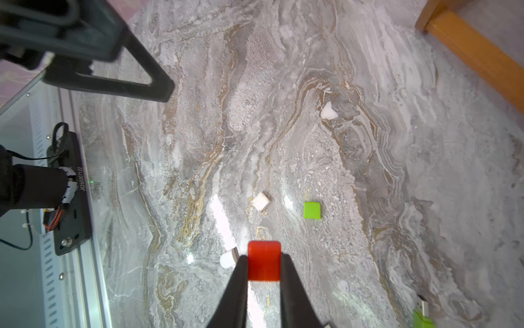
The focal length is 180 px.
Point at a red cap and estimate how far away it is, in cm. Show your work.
Pixel: (264, 257)
Edges: (248, 261), (280, 261)
Apparent size = 280 - 248 = 32 px
Physical size ≈ 1.6 cm
Depth = focal length * physical size / apparent size = 180 * 1.6 / 32 = 9.0 cm
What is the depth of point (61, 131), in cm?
36.1
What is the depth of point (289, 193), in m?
0.22
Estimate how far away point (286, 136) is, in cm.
23.2
